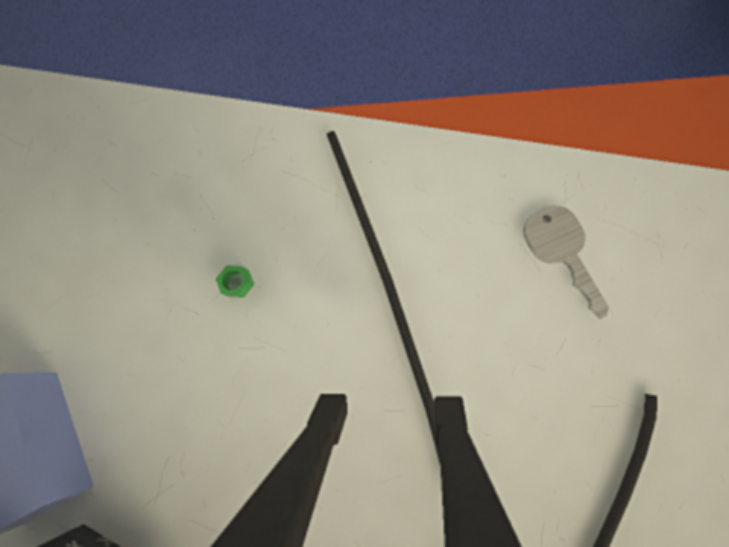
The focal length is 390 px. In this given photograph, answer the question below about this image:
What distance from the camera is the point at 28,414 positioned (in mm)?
159

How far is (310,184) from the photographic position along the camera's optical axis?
0.191 m

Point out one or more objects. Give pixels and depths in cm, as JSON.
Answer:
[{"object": "block", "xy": [6, 453], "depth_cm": 15.2}, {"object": "nut", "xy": [227, 277], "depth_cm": 18.0}, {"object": "key", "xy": [564, 249], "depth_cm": 16.8}]

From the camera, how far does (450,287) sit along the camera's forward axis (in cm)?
17.2

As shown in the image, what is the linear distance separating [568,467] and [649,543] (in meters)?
0.040

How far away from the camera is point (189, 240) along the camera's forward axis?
190 mm

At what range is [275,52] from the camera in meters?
1.180

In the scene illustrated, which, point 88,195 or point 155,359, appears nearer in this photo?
point 155,359

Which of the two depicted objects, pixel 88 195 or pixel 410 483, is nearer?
pixel 410 483

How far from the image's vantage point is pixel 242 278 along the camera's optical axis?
0.183 meters

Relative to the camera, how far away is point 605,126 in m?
0.184

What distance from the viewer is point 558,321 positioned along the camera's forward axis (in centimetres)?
16.4

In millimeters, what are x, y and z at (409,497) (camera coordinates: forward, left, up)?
(154, -19, -89)

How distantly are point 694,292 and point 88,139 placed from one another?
0.297 m

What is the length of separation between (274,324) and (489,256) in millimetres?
102

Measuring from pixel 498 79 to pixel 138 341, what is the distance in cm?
119.4

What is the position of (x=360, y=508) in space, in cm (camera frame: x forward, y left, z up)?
(15.6, 0.0, -9.3)
